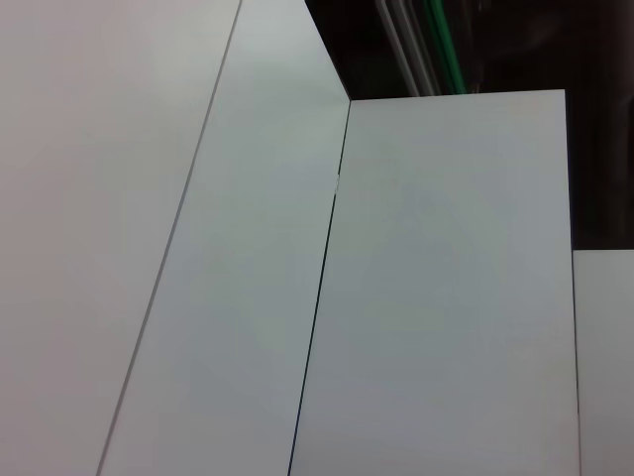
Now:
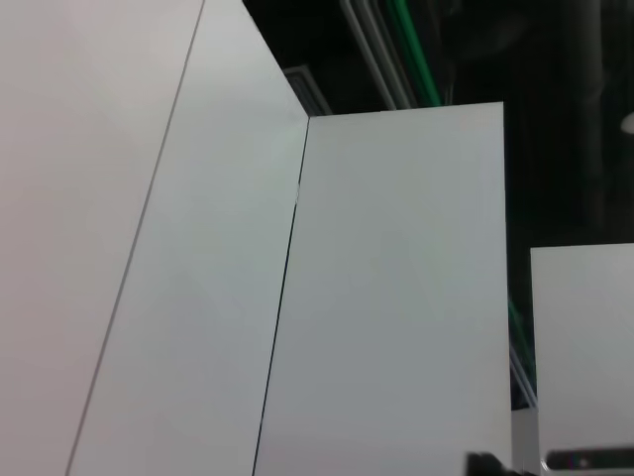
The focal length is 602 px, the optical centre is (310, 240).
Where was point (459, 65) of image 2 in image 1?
[487, 64]
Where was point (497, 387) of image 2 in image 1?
[562, 398]
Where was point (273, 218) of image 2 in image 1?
[314, 204]
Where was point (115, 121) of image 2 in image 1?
[159, 77]
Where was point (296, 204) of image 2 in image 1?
[336, 194]
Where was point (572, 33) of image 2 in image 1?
[607, 33]
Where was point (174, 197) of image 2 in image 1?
[218, 171]
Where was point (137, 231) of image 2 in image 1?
[178, 205]
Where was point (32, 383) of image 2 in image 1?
[59, 372]
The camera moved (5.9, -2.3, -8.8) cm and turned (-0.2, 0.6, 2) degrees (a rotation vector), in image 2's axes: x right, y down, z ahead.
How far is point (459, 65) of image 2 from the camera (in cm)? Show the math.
Match in image 1: (487, 64)
Lens distortion: small
Corrected for the turn = (487, 64) rotated by (0.2, -0.6, -2) degrees = (474, 56)
Parallax in x = 474 - 459 = 15 px
Pixels from centre = 474 - 310 = 164 px
Depth = (focal length × move right - pixels from centre × move ahead) / parallax = (602 × 5.9 - 164 × (-8.8)) / 15 = (3551.8 - (-1443.2)) / 15 = 4995 / 15 = 333.0 cm
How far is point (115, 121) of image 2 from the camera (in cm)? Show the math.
Match in image 1: (159, 77)
Lens distortion: small
Corrected for the turn = (159, 77) rotated by (0.2, -0.6, -2) degrees = (146, 80)
Parallax in y = 80 - 121 = -41 px
Pixels from centre = 80 - 240 = -160 px
Depth = (focal length × move down - pixels from centre × move ahead) / parallax = (602 × (-2.3) - (-160) × (-8.8)) / (-41) = (-1384.6 - 1408) / (-41) = -2792.6 / (-41) = 68.1 cm
